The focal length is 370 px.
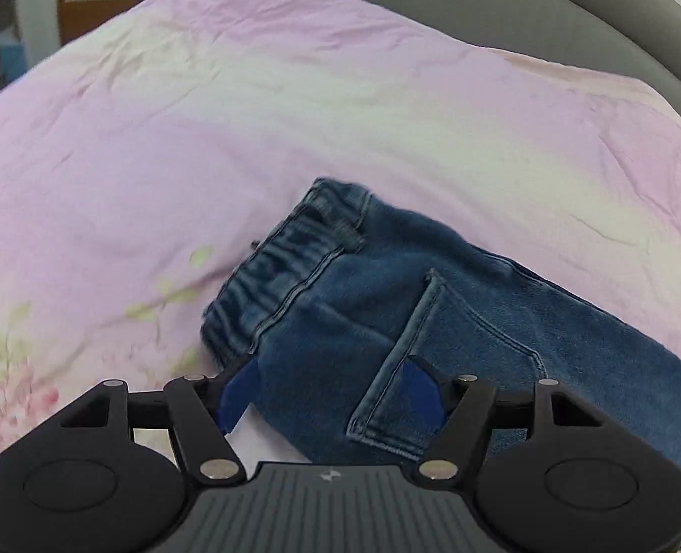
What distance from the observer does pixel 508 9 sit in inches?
28.62

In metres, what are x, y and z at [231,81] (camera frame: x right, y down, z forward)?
(-0.150, -0.271, 0.450)

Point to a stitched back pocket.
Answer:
(438, 364)

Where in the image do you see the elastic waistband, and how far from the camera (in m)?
[289, 264], 0.258 m

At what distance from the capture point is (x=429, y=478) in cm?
5.9

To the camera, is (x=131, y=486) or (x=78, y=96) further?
(x=78, y=96)

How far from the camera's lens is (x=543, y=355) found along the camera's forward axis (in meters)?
0.262

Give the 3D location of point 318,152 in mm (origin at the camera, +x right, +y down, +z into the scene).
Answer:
(-25, -141, 409)

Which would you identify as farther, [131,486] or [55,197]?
[55,197]

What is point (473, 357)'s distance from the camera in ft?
0.816

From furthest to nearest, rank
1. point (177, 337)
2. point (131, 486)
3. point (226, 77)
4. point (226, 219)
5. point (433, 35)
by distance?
point (433, 35) > point (226, 77) > point (226, 219) > point (177, 337) > point (131, 486)

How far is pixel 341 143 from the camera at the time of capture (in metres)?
0.426

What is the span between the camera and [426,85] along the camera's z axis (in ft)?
1.772

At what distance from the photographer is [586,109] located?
679 millimetres

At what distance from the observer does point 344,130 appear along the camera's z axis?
43.9cm

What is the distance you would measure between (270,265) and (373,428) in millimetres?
129

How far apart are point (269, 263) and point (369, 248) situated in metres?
0.074

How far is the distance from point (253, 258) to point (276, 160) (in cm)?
17.2

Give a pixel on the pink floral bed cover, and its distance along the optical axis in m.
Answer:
(179,139), 0.364 m

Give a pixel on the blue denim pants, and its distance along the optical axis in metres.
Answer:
[428,309], 0.259 metres

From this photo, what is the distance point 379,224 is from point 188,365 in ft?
0.579
